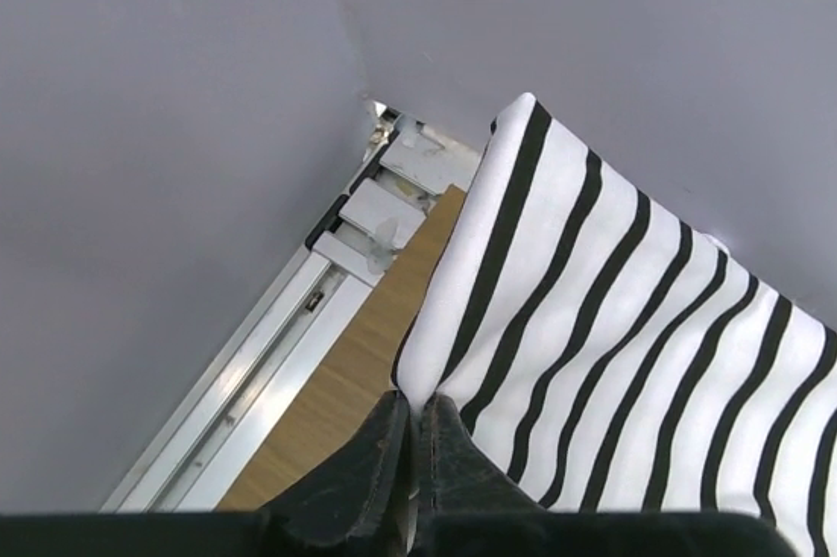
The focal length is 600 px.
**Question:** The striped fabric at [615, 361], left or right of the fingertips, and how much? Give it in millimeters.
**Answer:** 62 right

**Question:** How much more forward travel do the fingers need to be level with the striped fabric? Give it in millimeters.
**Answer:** 34

